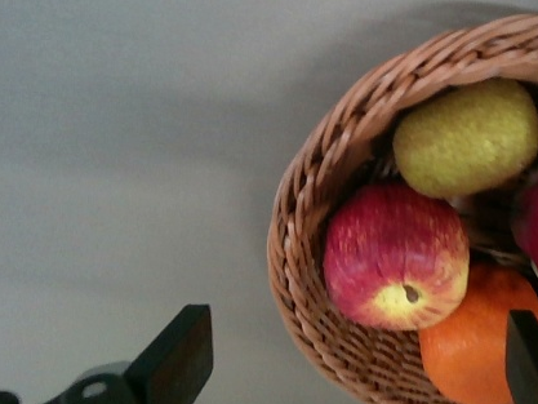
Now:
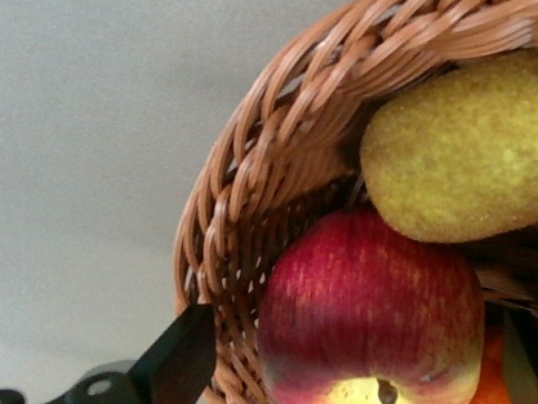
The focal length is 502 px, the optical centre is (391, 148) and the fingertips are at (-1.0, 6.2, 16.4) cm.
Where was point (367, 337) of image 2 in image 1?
[405, 258]
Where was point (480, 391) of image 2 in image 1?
[467, 295]
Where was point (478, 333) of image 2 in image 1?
[466, 257]
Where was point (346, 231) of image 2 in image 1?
[383, 196]
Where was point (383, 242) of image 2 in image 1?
[409, 201]
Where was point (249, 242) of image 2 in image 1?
[319, 203]
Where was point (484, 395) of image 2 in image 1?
[469, 299]
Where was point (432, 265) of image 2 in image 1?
[439, 215]
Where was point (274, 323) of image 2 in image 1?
[342, 253]
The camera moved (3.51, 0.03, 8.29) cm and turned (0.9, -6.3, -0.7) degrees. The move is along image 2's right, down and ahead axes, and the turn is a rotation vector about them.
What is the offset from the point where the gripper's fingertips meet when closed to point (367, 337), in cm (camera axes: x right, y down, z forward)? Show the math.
In image 1: (405, 258)
Lens distortion: small
Without the rotation = (405, 258) rotated by (-0.9, 6.3, 0.7) degrees = (459, 268)
Disparity in x = 459 - 367 = 92 px
Pixels from centre = 459 - 391 = 68 px
Depth = (focal length * move right - pixels from centre * move ahead) / disparity = (502 * 3.51 - 68 * 8.29) / 92 = (1762.02 - 563.72) / 92 = 1198.3 / 92 = 13.0 cm
Right of the camera = (x - centre x) * depth / focal length = (367 - 391) * 13.0 / 502 = -0.6 cm
Down from the camera = (y - centre y) * depth / focal length = (337 - 148) * 13.0 / 502 = 4.9 cm
Offset = (right, down, depth) - fingertips = (-0.6, 4.9, 13.0) - (-1.0, 6.2, 16.4) = (0.4, -1.3, -3.4) cm
Between the fingers? maybe
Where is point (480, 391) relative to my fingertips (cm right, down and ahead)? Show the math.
In image 1: (467, 295)
Lens distortion: small
Without the rotation = (467, 295) rotated by (-0.9, 6.3, 0.7) degrees = (523, 308)
Disparity in y = 308 - 391 = -83 px
Pixels from centre = 308 - 148 = 160 px
Depth = (focal length * move down - pixels from centre * move ahead) / disparity = (502 * 0.03 - 160 * 8.29) / (-83) = (15.06 - 1326.4) / (-83) = -1311.34 / (-83) = 15.8 cm
Right of the camera = (x - centre x) * depth / focal length = (480 - 391) * 15.8 / 502 = 2.8 cm
Down from the camera = (y - centre y) * depth / focal length = (391 - 148) * 15.8 / 502 = 7.6 cm
Offset = (right, down, depth) - fingertips = (2.8, 7.6, 15.8) - (-1.0, 6.2, 16.4) = (3.8, 1.4, -0.6) cm
Between the fingers? maybe
